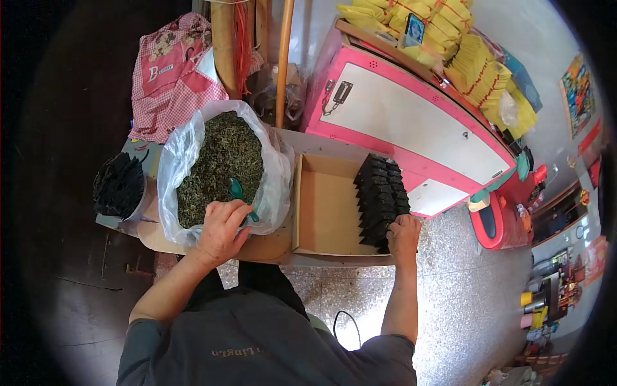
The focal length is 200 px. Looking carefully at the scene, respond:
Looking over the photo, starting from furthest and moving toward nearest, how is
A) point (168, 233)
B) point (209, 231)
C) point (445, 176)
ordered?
point (445, 176) → point (168, 233) → point (209, 231)

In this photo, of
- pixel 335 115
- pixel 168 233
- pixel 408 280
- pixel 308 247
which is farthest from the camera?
pixel 335 115

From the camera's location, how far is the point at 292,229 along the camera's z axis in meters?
0.522

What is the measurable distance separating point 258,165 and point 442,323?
5.829 ft

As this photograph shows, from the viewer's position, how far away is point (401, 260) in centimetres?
39.8

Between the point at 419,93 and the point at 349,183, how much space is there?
38.8 centimetres

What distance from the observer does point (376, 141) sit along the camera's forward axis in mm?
798

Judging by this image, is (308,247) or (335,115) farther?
(335,115)

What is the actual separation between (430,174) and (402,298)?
745 millimetres

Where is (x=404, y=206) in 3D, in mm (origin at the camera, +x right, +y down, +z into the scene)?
(265, 45, 531)

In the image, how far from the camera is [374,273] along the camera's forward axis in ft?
3.682

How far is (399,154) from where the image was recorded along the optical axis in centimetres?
84.4

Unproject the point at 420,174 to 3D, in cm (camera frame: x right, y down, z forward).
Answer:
(55.6, -8.4, 91.8)

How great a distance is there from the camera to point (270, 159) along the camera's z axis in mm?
474

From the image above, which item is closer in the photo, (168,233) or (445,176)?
(168,233)

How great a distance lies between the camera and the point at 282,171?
484 mm

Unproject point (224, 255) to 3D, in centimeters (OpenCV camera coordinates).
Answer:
(-15.6, 11.4, 30.8)

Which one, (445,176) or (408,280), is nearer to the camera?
(408,280)

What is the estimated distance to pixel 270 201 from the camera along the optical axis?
18.06 inches

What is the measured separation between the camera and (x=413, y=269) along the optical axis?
0.385 m

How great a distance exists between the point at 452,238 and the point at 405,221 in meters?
1.522

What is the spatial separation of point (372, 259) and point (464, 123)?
0.630 metres

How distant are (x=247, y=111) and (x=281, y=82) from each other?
31.3cm
